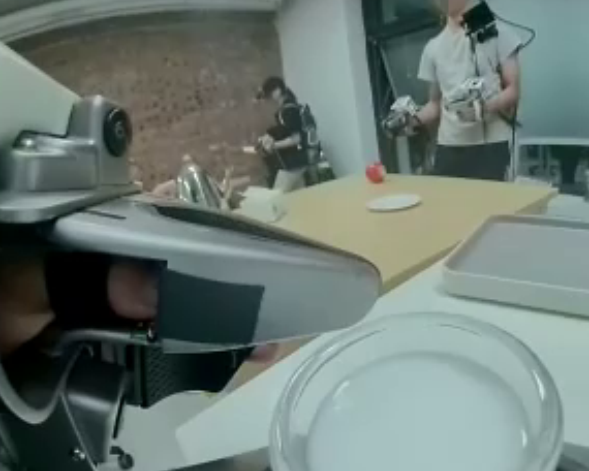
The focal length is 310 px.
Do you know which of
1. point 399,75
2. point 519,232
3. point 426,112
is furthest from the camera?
point 399,75

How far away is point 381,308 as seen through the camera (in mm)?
363

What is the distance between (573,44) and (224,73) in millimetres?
3183

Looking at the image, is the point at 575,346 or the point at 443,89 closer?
the point at 575,346

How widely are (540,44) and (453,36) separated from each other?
1.282 m

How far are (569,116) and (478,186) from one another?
5.537 ft

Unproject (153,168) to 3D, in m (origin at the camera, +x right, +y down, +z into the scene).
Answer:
(-1.353, -0.641, 3.191)

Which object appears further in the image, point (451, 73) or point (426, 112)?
point (426, 112)

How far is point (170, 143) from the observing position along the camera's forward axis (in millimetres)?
3237

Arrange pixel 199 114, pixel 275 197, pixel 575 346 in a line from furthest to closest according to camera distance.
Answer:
pixel 199 114 → pixel 275 197 → pixel 575 346

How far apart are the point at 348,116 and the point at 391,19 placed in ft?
3.383

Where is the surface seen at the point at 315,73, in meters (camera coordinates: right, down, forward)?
(0.122, -1.689, 3.283)

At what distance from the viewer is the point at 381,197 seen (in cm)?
96.2

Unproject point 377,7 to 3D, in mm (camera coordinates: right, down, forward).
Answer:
(598, -2245, 2764)

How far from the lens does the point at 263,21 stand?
3470 millimetres

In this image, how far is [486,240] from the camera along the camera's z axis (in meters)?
0.428

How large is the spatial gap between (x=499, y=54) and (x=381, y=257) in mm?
1120

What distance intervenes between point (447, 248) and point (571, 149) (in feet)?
7.165

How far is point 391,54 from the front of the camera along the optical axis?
2.829m

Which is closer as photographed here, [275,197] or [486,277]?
[486,277]

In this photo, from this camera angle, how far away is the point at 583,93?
149.2cm

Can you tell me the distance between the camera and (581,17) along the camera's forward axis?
135.3 cm

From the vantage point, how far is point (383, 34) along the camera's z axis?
277.2 cm
